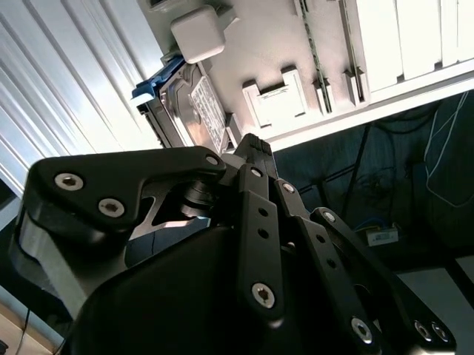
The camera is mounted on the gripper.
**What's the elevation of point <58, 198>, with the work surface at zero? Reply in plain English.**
Measured up from the work surface, point <58, 198> is at 29.7 cm.

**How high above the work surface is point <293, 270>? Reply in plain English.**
Measured up from the work surface, point <293, 270> is at 29.1 cm.

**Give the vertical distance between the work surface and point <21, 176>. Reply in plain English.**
Relative to the work surface, the height of point <21, 176> is 0.0 cm.

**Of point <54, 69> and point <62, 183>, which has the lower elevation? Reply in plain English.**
Of point <54, 69> and point <62, 183>, point <54, 69> is lower.

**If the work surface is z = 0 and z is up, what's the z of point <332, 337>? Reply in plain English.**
Point <332, 337> is 31.1 cm above the work surface.

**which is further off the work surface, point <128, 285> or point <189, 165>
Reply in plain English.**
The one that's higher is point <128, 285>.

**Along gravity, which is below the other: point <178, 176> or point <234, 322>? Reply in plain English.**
Of point <178, 176> and point <234, 322>, point <178, 176> is lower.

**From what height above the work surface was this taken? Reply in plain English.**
The lens's height over the work surface is 34.9 cm.

